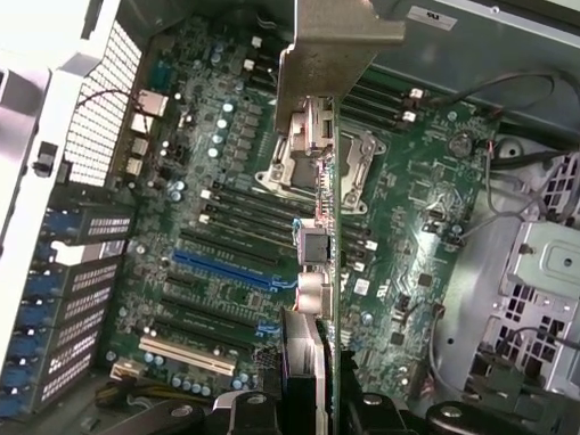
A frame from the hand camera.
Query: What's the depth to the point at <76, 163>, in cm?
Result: About 30.2 centimeters
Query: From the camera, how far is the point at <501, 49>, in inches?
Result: About 11.9 inches
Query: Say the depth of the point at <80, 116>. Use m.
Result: About 0.288 meters
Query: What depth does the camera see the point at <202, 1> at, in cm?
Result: About 37.0 centimeters
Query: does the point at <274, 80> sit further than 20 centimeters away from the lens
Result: Yes
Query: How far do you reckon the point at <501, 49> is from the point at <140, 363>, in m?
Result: About 0.375 meters
